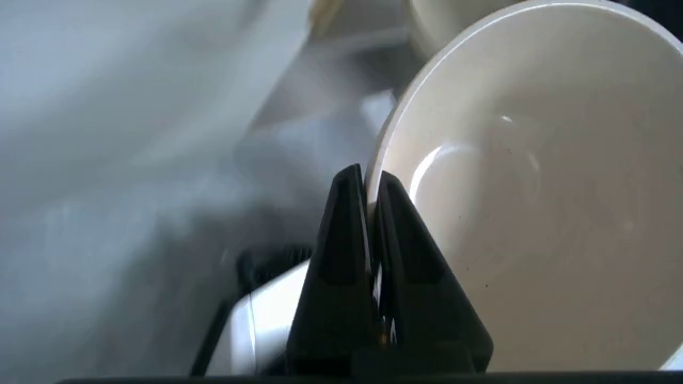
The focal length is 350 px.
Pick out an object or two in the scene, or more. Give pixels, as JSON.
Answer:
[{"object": "large bowl", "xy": [533, 182]}]

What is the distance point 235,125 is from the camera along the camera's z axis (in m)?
0.705

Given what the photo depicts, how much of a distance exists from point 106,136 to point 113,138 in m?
0.011

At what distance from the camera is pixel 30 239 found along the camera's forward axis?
528 millimetres

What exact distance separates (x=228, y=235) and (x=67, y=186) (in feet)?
0.894

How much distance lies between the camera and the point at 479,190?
18.5 centimetres

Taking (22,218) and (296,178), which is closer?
(22,218)

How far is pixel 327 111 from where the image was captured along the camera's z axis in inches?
31.86

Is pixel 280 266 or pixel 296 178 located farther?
pixel 296 178

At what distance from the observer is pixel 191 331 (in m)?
0.633

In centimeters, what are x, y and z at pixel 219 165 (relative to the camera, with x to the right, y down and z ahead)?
(-24.0, -6.2, 68.6)

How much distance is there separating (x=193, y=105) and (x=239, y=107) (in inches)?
3.55

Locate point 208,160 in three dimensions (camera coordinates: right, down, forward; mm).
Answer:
(-257, -71, 677)

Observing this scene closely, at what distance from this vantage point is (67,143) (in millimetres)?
566

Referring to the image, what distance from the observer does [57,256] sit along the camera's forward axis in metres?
0.543

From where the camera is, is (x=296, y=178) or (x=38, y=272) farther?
(x=296, y=178)

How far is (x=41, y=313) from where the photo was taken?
0.529 metres

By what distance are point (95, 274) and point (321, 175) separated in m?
0.459
